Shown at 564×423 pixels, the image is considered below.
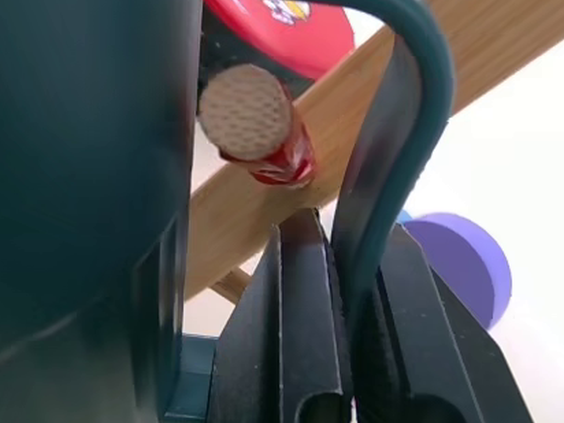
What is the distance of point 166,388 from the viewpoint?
3.78 inches

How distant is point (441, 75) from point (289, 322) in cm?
3.3

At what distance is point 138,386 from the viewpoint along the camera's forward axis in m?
0.09

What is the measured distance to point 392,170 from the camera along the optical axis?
64mm

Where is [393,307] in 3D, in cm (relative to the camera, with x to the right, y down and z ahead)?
(1.4, 1.2, 6.8)

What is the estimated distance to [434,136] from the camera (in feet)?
0.20

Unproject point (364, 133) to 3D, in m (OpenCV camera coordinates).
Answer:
(0.012, -0.011, 0.079)

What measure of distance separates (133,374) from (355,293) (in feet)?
0.12

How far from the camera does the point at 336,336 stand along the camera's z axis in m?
0.07

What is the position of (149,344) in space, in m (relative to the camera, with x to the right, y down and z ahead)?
(-0.020, 0.020, 0.083)

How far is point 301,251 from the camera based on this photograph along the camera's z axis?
77 millimetres

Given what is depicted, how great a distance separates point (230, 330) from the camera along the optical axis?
69 mm

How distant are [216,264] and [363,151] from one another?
0.235ft

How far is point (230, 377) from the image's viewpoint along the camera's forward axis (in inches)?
2.50

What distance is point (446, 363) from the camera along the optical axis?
6.3 cm

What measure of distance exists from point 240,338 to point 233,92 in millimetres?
34
